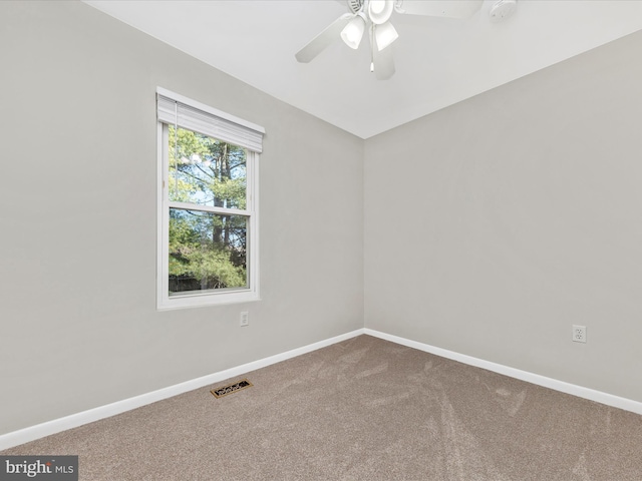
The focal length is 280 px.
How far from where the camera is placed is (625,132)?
1.87 meters

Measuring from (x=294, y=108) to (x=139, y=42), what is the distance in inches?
52.3

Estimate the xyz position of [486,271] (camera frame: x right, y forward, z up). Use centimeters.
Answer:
(146, 249, -27)

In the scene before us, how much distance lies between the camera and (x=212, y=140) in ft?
7.66

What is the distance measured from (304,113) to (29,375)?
9.33 feet

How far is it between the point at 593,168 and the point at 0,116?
11.9 feet

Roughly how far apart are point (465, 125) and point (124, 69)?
2760 millimetres

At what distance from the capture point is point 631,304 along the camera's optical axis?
72.4 inches

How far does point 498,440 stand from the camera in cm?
153

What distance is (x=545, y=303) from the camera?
2166mm

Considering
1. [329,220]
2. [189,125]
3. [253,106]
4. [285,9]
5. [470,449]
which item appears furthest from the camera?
[329,220]

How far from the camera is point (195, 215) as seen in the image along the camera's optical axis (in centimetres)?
224

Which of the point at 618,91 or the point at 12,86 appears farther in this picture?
the point at 618,91

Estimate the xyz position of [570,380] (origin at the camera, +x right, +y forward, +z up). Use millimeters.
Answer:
(1816, 2049, -1019)

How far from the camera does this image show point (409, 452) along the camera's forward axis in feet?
4.73

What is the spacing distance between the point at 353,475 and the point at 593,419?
157 centimetres

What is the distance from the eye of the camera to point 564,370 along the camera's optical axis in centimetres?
207

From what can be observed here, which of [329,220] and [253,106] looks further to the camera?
[329,220]

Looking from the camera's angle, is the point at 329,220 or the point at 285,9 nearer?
the point at 285,9

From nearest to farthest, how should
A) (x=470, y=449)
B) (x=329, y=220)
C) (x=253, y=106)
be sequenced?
1. (x=470, y=449)
2. (x=253, y=106)
3. (x=329, y=220)

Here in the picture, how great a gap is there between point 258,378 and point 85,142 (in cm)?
202

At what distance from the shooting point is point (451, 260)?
2715 millimetres

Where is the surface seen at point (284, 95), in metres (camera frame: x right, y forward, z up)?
(-0.35, 2.66, 1.37)
